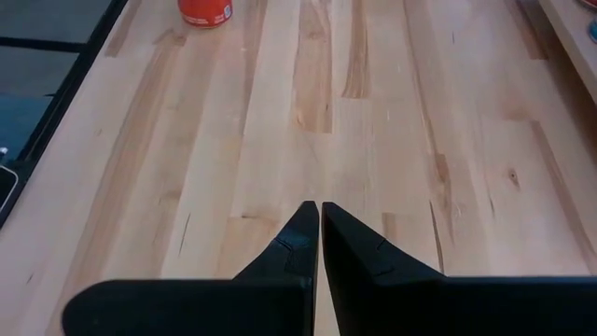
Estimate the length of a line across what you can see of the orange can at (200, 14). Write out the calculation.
Real size ~ 6.0 cm
Edge pixels: (182, 14), (231, 14)
Size in the image = 231 - 182 = 49 px
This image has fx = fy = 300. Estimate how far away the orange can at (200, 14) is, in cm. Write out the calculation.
Depth = focal length * real size / size in the image = 300 * 6.0 / 49 = 36.7 cm
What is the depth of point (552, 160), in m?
0.293
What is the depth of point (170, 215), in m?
0.258
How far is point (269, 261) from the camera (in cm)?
6.4
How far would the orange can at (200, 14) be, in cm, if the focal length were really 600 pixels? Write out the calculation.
Depth = focal length * real size / size in the image = 600 * 6.0 / 49 = 73.5 cm
